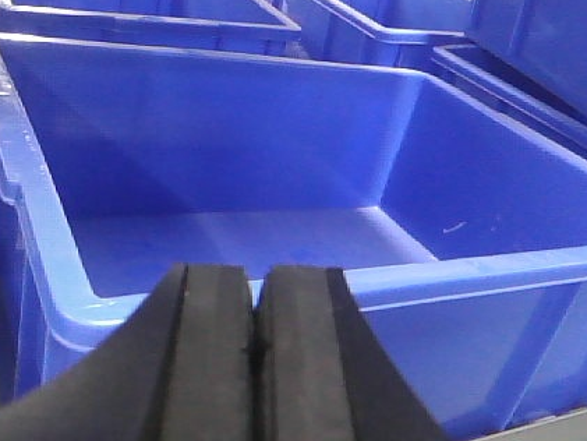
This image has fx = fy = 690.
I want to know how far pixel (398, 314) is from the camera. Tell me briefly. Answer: About 15.0 in from the camera.
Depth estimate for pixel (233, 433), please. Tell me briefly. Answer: Around 3.1 in.
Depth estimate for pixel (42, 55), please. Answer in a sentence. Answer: The camera is 21.7 in from pixel (42, 55).
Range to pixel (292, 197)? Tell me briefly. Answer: Roughly 29.5 in from the viewpoint.
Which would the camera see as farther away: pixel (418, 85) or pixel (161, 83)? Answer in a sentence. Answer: Pixel (418, 85) is more distant.
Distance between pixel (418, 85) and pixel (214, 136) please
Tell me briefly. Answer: About 9.3 in apart.
